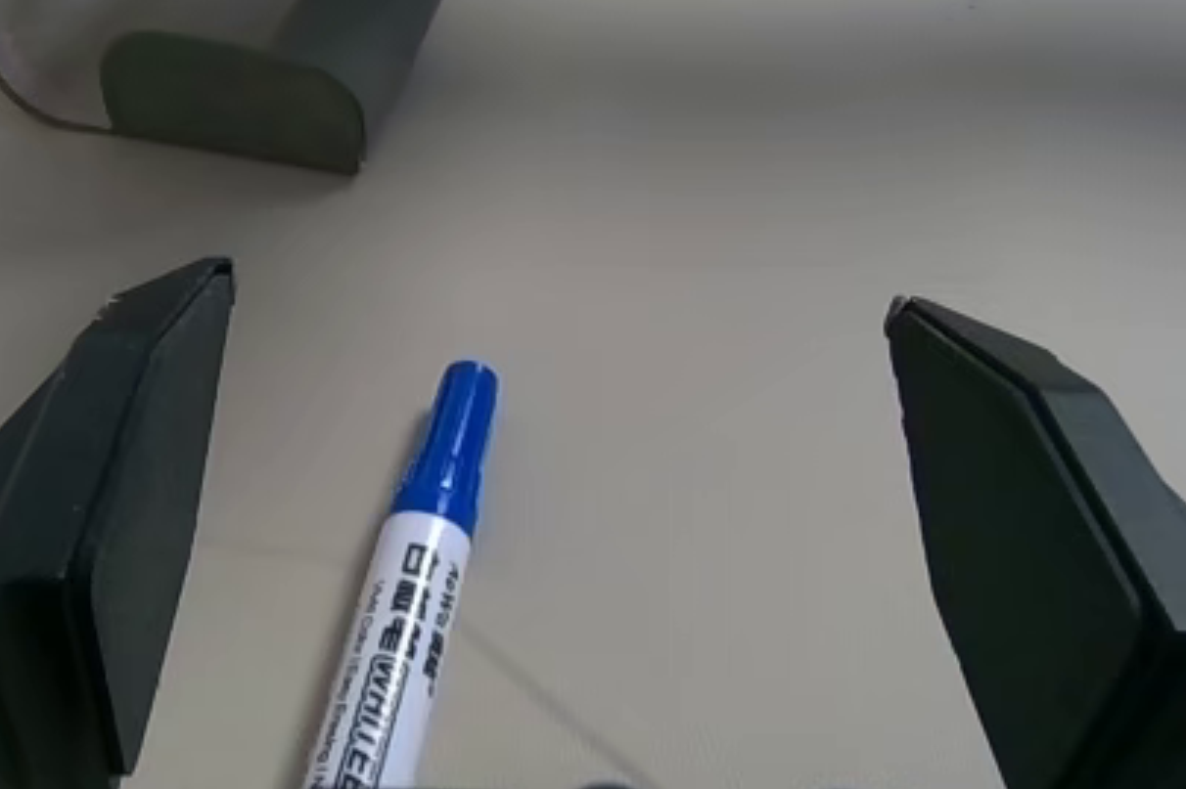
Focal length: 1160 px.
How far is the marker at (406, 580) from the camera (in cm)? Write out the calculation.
Real span ≈ 1.3 cm
Opposite edges: (369, 571), (457, 593)
Span in the image = √((457 - 369)² + (593 - 571)²) = 91 px
Depth = focal length × real span / span in the image = 1160 × 1.3 / 91 = 16.6 cm
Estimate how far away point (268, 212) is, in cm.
24.2
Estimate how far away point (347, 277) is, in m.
0.230
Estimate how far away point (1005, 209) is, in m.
0.251
